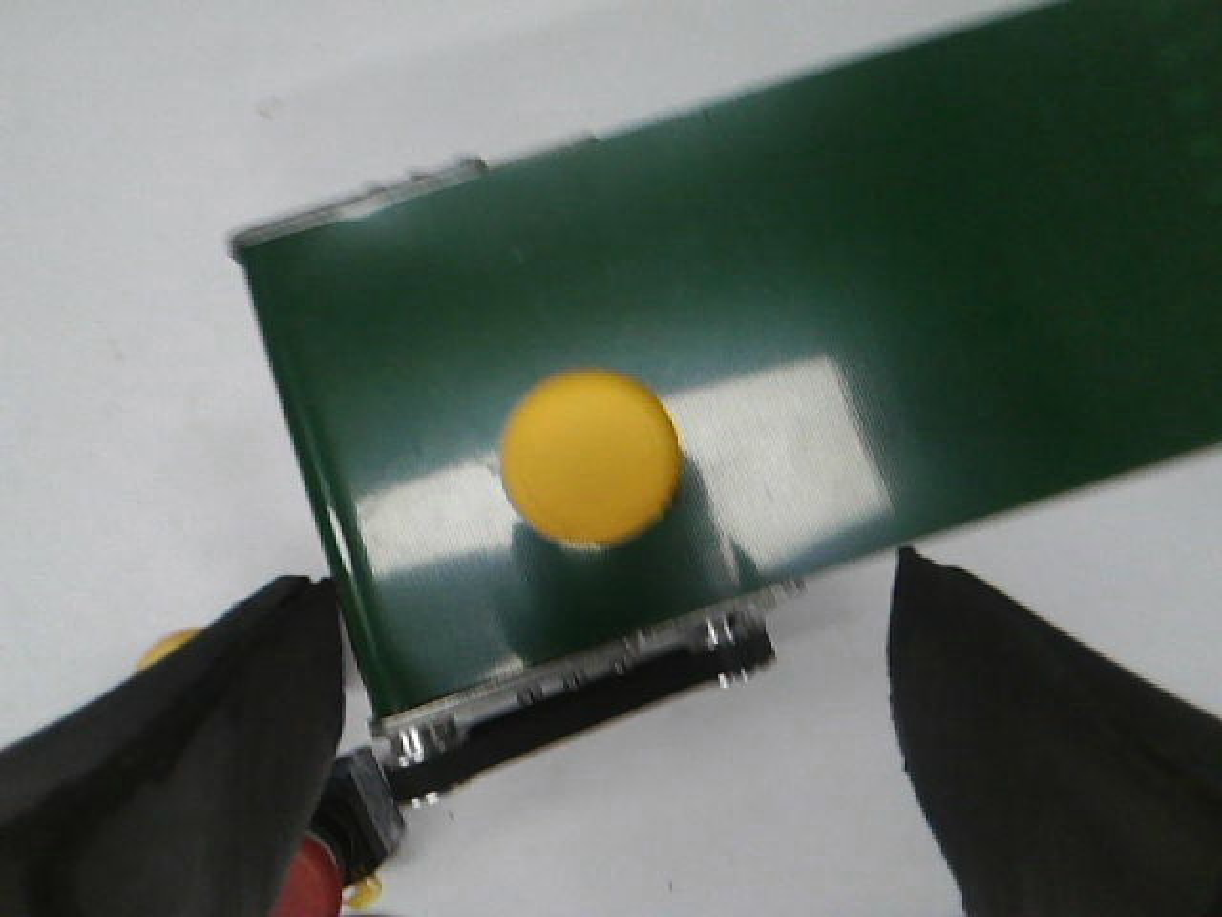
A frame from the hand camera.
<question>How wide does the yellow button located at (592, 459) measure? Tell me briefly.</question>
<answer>The breadth of the yellow button located at (592, 459) is about 0.037 m.</answer>
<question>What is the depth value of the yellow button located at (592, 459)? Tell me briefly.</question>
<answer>The distance between the lens and the yellow button located at (592, 459) is 0.192 m.</answer>
